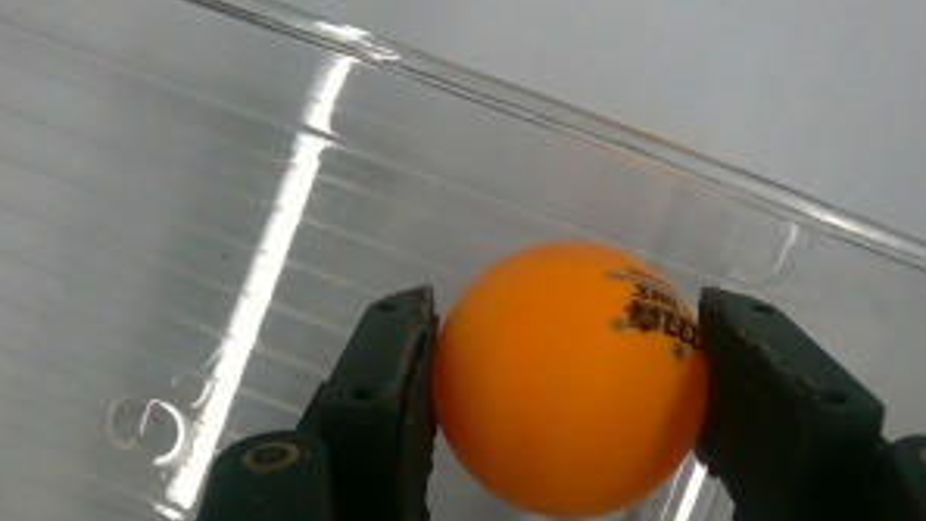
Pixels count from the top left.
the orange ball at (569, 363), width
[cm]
~3.3 cm
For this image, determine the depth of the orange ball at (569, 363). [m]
~0.075 m
